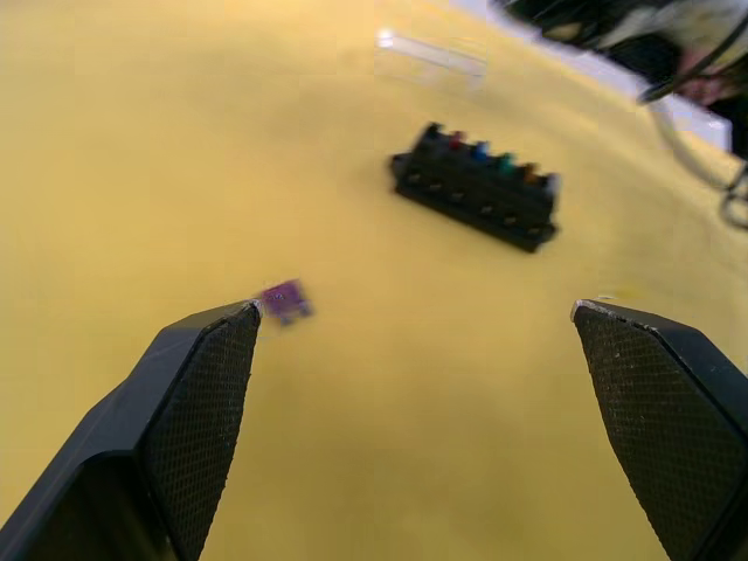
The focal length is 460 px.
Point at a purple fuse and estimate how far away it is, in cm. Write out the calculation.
Pixel: (284, 300)
Edge pixels: (268, 310), (302, 296)
Size in pixels = √((302 − 268)² + (310 − 296)²) = 37 px
Actual size ≈ 1.7 cm
Distance = focal length × actual size ÷ size in pixels = 460 × 1.7 ÷ 37 = 21.1 cm
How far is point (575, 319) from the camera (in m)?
0.102
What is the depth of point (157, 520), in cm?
6.1
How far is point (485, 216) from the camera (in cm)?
27.8
